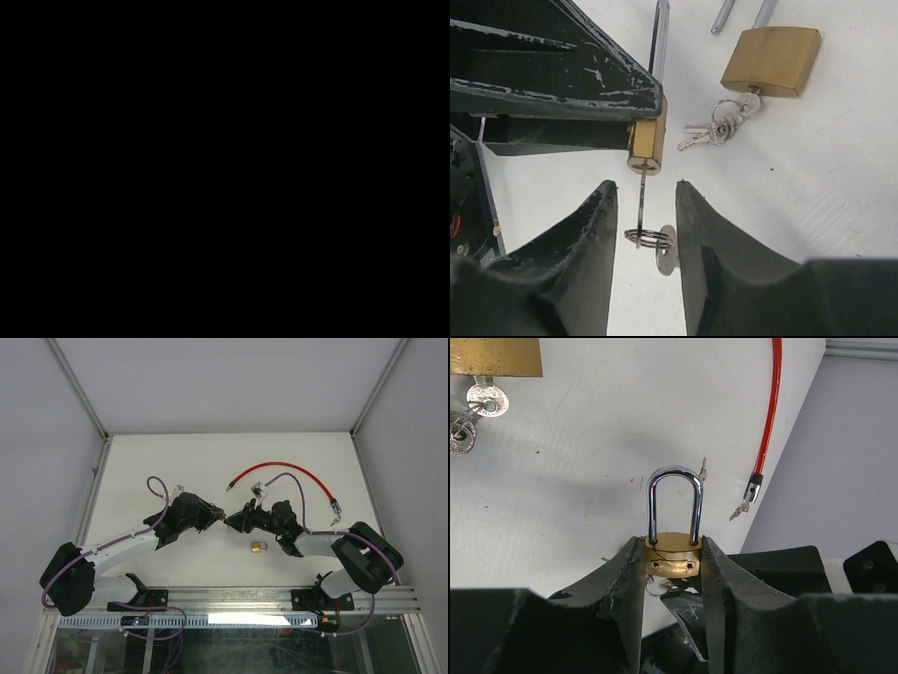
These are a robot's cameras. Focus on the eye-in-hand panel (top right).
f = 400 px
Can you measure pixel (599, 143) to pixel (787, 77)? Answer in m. 0.139 m
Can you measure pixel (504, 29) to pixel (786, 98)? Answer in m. 0.185 m
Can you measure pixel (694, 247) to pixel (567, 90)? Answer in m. 0.072 m
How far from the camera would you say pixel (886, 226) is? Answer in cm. 20.3 cm
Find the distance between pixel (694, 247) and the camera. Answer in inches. 3.6 in
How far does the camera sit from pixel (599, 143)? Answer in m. 0.164 m
